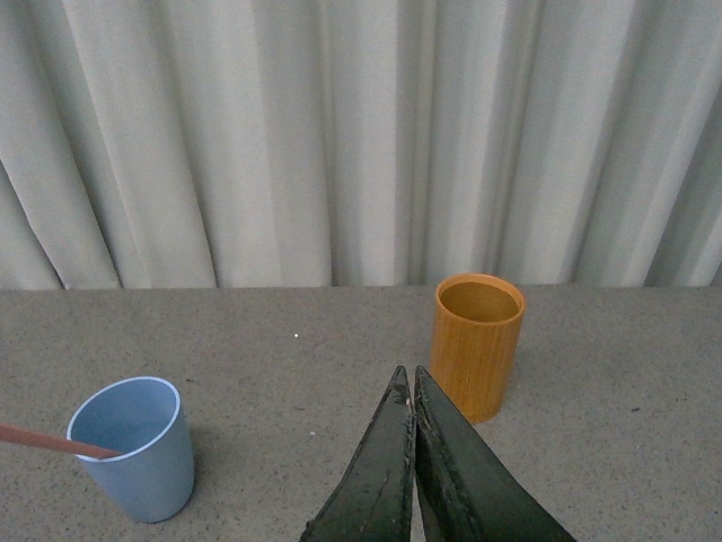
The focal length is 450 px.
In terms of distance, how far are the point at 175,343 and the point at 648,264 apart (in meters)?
0.663

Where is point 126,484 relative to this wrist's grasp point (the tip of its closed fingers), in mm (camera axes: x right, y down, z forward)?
(-175, 126, 216)

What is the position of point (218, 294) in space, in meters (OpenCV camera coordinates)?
(-0.205, 0.025, 0.642)

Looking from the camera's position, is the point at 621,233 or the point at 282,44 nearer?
the point at 282,44

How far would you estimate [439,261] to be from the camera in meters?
0.682

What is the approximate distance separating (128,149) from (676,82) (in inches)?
25.85

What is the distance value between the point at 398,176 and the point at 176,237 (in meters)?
0.310

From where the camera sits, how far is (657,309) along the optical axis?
1.997ft

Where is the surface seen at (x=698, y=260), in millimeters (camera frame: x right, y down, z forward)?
(488, -24, 643)

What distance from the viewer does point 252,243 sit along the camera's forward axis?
0.630 metres

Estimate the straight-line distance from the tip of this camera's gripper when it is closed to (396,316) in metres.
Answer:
0.500

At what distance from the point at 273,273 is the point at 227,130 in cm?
20.4

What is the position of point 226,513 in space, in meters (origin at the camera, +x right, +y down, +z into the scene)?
(-0.113, 0.197, 0.371)

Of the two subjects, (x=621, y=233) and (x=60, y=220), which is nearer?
(x=60, y=220)

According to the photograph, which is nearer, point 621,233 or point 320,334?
point 320,334

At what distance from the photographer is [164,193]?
22.47 inches

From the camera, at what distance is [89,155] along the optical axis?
57.6 cm

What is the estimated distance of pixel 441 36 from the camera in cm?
53.1

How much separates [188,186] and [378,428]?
0.573 meters

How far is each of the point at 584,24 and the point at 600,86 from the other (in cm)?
7.1

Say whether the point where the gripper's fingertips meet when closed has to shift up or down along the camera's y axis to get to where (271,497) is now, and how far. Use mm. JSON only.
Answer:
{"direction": "down", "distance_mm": 167}

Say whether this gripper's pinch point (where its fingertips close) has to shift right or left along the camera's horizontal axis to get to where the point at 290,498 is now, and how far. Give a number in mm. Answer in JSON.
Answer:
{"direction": "left", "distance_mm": 68}

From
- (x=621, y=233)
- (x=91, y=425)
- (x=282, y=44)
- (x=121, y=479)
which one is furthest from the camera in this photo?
(x=621, y=233)

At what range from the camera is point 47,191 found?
0.560 metres

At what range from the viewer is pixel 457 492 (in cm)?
6.5

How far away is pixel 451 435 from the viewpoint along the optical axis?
0.251 feet

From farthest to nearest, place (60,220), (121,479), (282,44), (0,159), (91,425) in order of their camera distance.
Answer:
(60,220) → (0,159) → (282,44) → (91,425) → (121,479)
